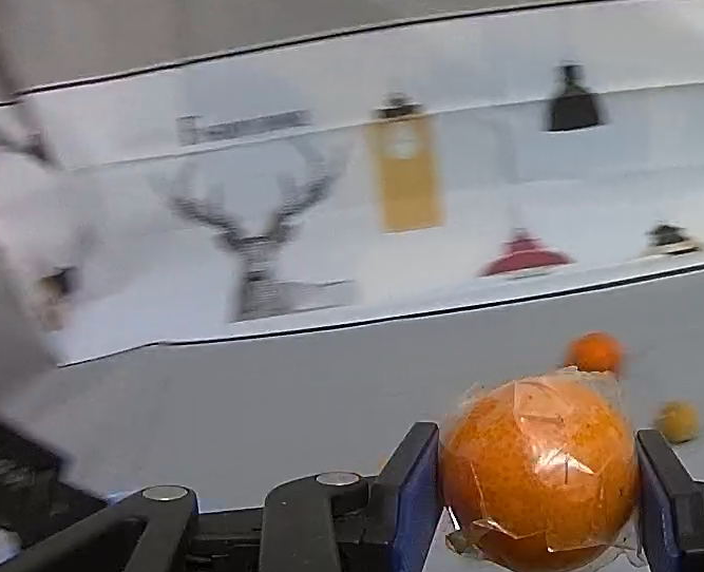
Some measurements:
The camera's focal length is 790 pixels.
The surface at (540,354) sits 584 millimetres from the camera.
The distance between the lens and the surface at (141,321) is 748 millimetres.
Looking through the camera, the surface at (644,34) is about 685 millimetres away.
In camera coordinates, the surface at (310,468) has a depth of 529 millimetres.
